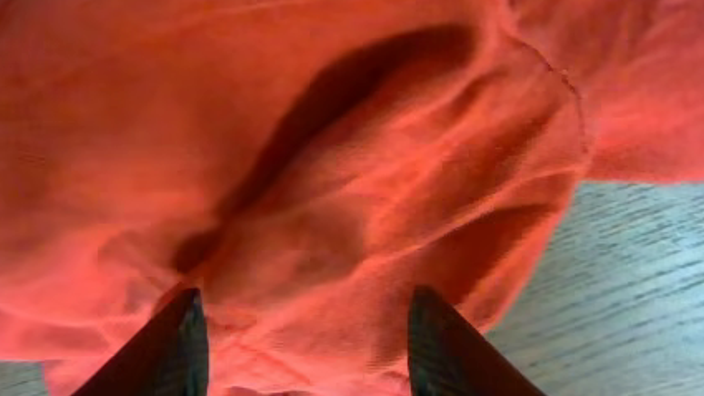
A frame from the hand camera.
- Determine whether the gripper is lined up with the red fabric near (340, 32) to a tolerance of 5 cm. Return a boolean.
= true
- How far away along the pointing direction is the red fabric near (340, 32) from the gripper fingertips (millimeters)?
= 47
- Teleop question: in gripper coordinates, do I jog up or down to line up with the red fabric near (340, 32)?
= up
